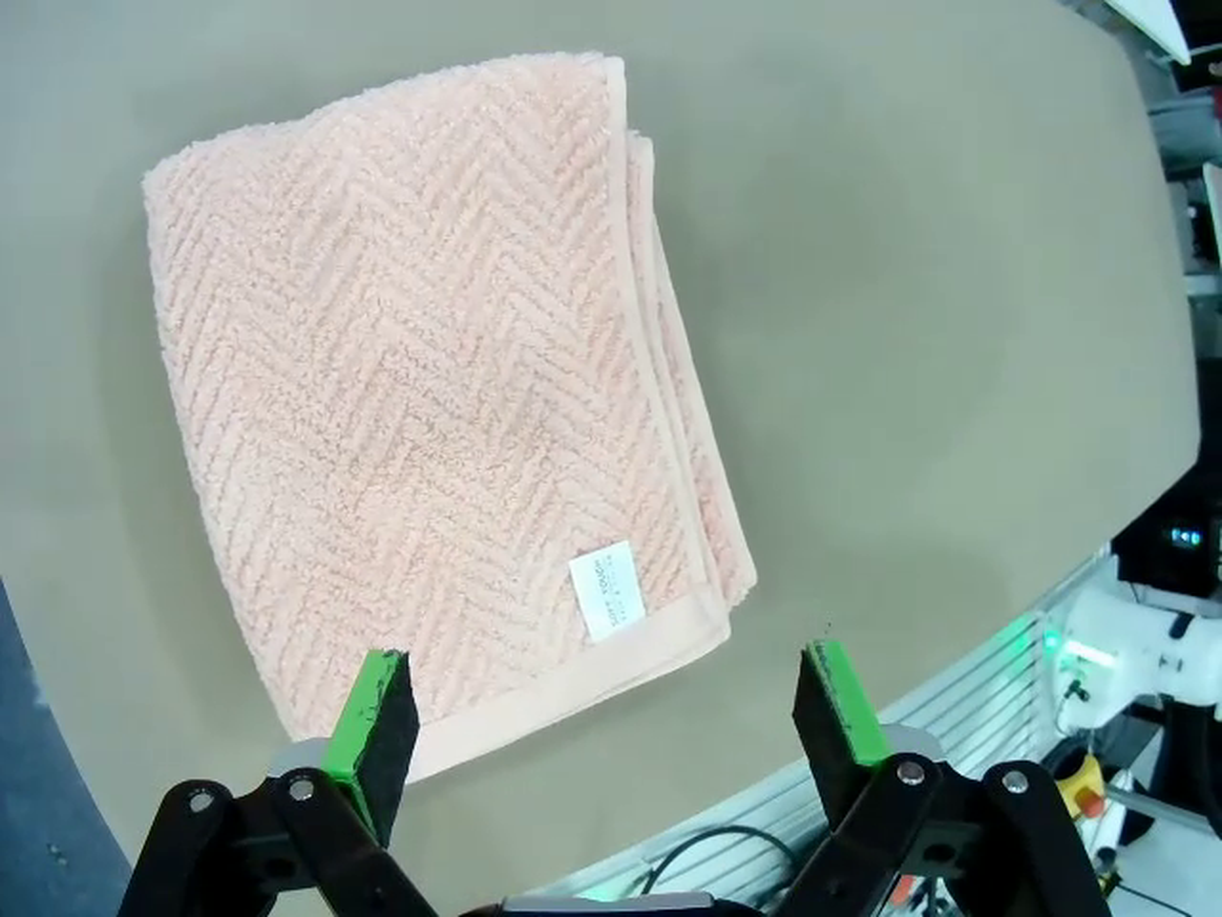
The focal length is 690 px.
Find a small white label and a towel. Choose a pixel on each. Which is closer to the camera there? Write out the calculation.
Small white label: at (610, 589), depth ≈ 27.5 cm
Towel: at (430, 373), depth ≈ 24.0 cm
Compare the depths: 24.0 < 27.5
Closer: towel
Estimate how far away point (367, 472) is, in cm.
23.6
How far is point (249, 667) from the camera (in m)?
0.266
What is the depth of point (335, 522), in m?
0.233
